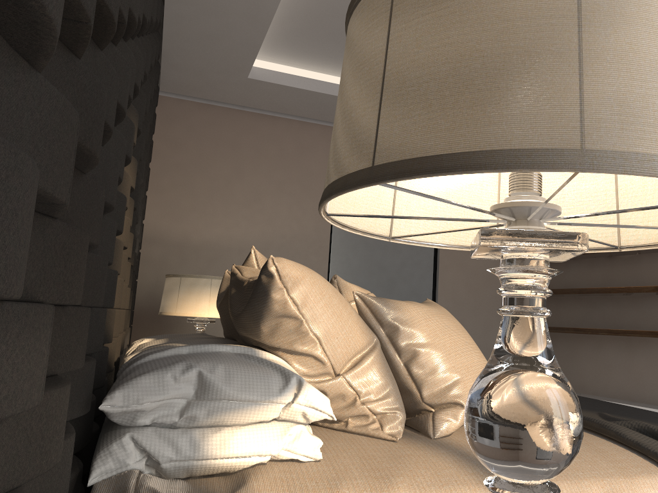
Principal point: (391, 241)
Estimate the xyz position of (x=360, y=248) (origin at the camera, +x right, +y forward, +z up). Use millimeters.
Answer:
(-260, 4742, -66)

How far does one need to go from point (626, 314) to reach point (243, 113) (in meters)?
3.45

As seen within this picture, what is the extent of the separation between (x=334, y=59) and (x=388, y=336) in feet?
9.20

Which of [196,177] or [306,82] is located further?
[196,177]

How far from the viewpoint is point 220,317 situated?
6.98 ft

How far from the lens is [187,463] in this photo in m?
1.08

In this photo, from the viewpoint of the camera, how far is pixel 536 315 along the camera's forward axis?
1.97ft

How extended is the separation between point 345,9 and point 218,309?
2016 millimetres

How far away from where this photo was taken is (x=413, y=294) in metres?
4.88

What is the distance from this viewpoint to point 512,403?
559mm

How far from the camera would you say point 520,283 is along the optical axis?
0.61 m

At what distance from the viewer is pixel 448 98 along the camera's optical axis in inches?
17.9

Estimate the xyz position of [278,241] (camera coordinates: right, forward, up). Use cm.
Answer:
(-88, 444, -1)

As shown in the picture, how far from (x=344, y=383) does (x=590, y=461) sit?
0.64 meters

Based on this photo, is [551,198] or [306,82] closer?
[551,198]

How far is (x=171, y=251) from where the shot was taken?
413 cm

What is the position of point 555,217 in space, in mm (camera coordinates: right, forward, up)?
(186, 640, 27)

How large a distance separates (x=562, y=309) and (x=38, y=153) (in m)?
5.01

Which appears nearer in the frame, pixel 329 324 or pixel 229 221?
pixel 329 324

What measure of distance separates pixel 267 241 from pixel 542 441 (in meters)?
4.02

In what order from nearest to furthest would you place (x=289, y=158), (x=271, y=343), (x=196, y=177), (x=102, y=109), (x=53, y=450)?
(x=53, y=450), (x=102, y=109), (x=271, y=343), (x=196, y=177), (x=289, y=158)

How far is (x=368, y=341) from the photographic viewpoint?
152 centimetres

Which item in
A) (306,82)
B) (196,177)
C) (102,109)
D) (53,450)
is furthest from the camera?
(196,177)
